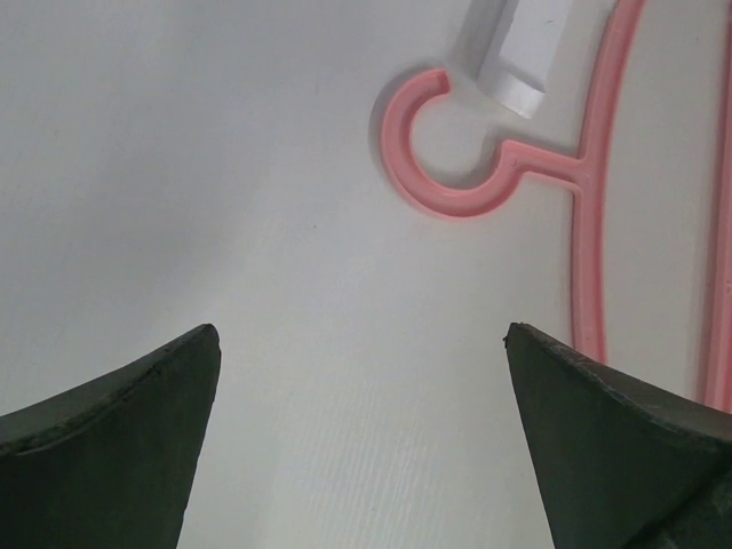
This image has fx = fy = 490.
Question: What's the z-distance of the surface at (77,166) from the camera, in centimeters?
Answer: It's roughly 21.2 centimeters from the lens.

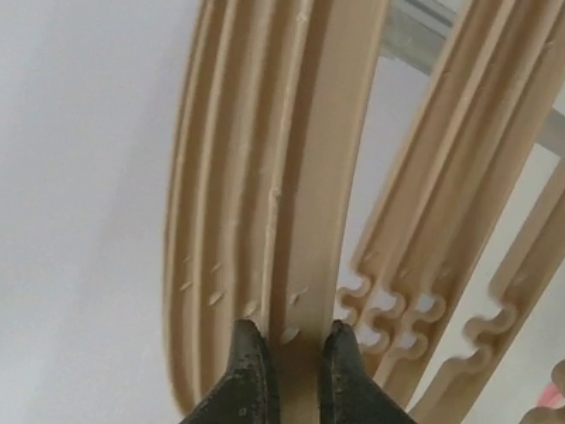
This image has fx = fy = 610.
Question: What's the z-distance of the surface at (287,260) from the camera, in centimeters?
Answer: It's roughly 12.3 centimeters from the lens.

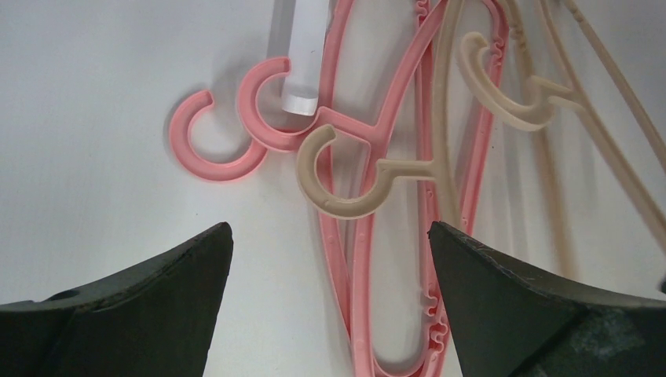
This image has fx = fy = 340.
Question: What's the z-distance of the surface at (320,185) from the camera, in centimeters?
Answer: It's roughly 27.9 centimeters from the lens.

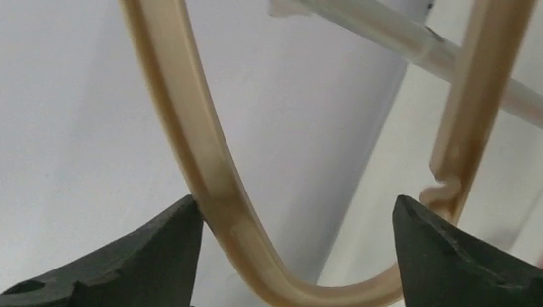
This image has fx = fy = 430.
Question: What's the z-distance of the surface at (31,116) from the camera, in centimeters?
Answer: It's roughly 61.0 centimeters from the lens.

